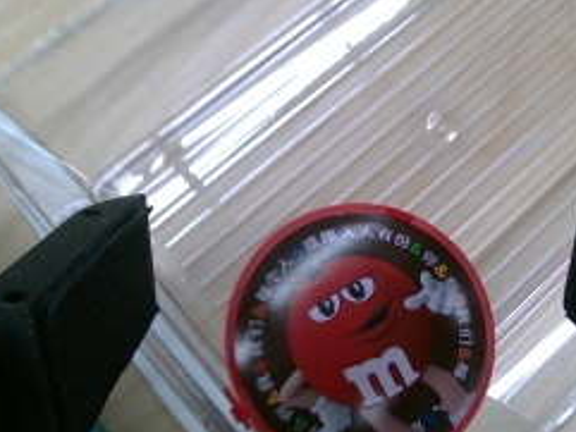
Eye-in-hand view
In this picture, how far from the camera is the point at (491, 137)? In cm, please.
Roughly 21.4 centimetres.
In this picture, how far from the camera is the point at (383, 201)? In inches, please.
Looks like 8.3 inches.
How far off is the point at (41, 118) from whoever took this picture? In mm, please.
Close to 224 millimetres.
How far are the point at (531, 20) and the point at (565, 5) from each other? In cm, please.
approx 1.8 centimetres
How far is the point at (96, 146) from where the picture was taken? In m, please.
Maybe 0.221 metres.
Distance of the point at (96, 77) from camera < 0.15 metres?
no
